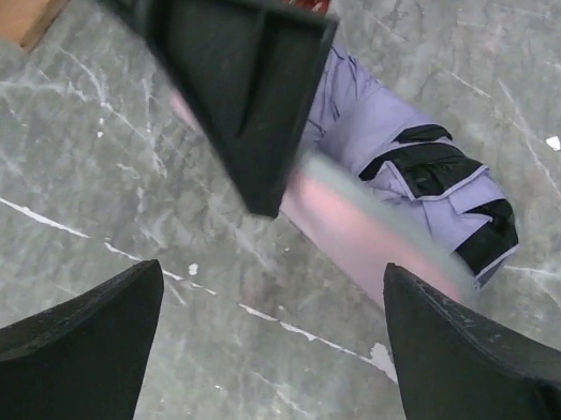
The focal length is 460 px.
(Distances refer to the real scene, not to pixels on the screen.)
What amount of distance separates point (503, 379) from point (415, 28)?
31.2 centimetres

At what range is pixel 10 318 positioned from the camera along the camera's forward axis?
298 mm

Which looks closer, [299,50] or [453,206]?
[299,50]

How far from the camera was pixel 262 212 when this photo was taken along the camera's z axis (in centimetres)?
18.8

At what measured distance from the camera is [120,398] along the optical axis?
0.115 m

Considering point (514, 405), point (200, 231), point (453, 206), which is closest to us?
point (514, 405)

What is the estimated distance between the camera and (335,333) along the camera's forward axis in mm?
274

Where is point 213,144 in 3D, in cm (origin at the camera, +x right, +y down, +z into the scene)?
(-2.5, -2.5, 17.9)

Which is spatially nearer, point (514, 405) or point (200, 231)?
point (514, 405)

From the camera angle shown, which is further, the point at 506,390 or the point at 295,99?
the point at 295,99

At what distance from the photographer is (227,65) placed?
16.7 centimetres

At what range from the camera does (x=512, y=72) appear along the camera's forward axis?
1.020ft

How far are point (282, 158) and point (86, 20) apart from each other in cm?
26.9

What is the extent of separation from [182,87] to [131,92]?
0.190 meters

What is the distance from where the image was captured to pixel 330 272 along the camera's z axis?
284mm

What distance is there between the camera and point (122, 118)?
13.11 inches

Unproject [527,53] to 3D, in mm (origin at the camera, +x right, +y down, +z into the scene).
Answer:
(169, -108, 313)

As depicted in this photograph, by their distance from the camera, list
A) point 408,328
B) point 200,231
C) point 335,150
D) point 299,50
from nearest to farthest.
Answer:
point 408,328
point 299,50
point 335,150
point 200,231

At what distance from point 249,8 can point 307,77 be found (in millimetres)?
30

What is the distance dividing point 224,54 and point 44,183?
218 mm

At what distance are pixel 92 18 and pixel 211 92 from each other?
0.249 m

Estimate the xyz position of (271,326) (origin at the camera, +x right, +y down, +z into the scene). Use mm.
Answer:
(-5, 70, 279)

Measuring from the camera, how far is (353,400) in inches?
10.30
